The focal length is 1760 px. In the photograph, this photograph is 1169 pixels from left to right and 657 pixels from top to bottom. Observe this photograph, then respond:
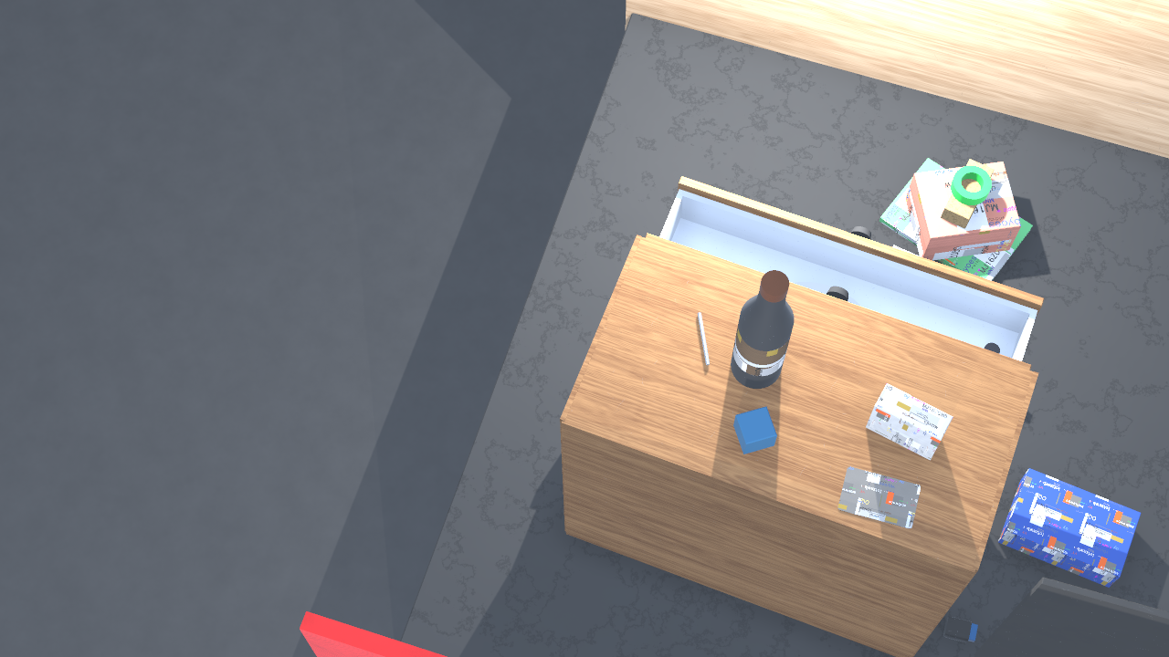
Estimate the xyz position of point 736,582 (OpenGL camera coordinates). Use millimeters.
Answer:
(204, -341, -2360)

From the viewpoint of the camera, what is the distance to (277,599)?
3.117m

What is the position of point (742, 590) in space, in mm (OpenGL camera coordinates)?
(213, -355, -2385)

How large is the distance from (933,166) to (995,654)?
79.2 cm

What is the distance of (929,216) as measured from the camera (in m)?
2.550

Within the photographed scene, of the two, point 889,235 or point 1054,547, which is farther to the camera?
point 889,235

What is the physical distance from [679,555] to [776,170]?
66.3cm

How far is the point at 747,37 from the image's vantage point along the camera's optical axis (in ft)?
9.058

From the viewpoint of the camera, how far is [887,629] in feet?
7.519

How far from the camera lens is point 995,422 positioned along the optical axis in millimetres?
2046

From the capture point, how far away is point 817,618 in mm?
2366

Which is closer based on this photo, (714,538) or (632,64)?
(714,538)

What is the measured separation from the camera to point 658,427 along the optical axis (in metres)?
2.045

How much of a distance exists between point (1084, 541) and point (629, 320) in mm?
754

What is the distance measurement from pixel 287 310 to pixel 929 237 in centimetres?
133.0

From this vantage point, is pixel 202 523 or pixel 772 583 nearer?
pixel 772 583

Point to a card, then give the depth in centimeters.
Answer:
(879, 497), 201.0 centimeters

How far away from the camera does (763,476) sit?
79.57 inches
